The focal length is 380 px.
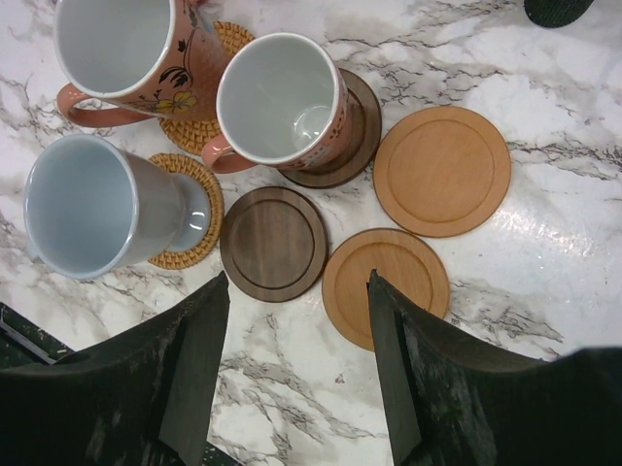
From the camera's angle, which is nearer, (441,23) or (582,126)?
(582,126)

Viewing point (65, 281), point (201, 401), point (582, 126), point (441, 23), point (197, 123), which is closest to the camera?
point (201, 401)

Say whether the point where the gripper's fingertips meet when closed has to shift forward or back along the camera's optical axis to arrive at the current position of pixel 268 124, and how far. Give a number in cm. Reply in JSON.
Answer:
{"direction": "forward", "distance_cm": 10.2}

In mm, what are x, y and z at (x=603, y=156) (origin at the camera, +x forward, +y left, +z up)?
(239, -184, 50)

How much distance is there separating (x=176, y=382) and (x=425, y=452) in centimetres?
5.8

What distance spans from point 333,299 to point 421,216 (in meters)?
0.087

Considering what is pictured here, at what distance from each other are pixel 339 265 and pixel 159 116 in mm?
160

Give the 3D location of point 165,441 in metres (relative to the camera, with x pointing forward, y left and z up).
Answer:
(0.085, 0.033, -0.046)

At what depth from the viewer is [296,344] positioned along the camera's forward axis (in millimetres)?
299

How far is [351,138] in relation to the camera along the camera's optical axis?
10.85 inches

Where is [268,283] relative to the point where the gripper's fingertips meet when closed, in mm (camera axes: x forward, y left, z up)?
(148, 29, -18)

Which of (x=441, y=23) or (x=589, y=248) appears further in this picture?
(x=441, y=23)

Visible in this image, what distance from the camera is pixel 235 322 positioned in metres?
0.313

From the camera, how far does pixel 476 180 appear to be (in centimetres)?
25.4

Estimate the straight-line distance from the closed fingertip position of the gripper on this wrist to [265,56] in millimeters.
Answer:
135

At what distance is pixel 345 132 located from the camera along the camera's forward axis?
0.224m

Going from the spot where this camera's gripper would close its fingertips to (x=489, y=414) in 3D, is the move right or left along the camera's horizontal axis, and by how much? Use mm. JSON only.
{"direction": "right", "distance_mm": 30}

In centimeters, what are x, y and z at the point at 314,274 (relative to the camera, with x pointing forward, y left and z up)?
(28.6, -0.1, -2.9)

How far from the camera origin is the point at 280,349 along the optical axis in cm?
30.3

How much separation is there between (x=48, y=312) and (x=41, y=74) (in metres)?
0.231

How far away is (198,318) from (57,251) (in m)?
0.182

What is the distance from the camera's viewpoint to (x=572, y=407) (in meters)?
0.036

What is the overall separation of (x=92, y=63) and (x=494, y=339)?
314mm

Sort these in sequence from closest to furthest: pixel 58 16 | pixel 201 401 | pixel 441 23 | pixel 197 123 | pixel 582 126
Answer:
pixel 201 401, pixel 58 16, pixel 582 126, pixel 441 23, pixel 197 123

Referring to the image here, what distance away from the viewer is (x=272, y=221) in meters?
0.296

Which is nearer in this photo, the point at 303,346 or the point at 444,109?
the point at 444,109

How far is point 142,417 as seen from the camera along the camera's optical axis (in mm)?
74
